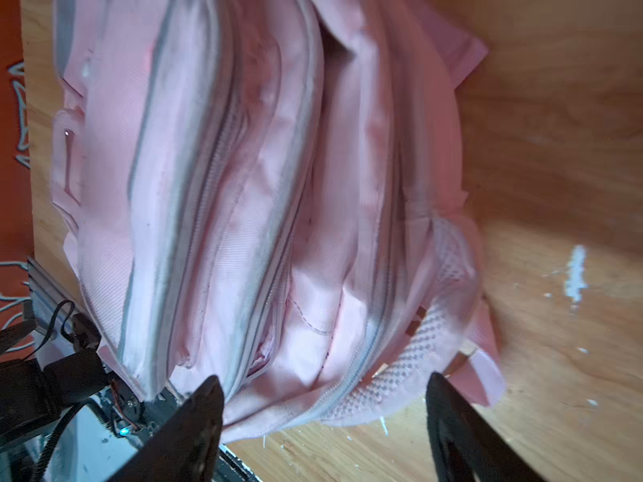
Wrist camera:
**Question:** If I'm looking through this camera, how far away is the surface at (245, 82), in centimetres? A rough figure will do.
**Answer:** 10 cm.

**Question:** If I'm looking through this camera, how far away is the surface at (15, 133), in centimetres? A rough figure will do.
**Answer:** 49 cm.

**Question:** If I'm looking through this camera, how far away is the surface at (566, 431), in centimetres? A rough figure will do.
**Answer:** 15 cm.

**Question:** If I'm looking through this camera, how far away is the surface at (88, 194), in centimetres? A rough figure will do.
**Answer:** 18 cm.

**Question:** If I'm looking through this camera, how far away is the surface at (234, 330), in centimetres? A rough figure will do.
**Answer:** 13 cm.

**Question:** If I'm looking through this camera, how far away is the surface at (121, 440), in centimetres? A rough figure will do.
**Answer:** 44 cm.

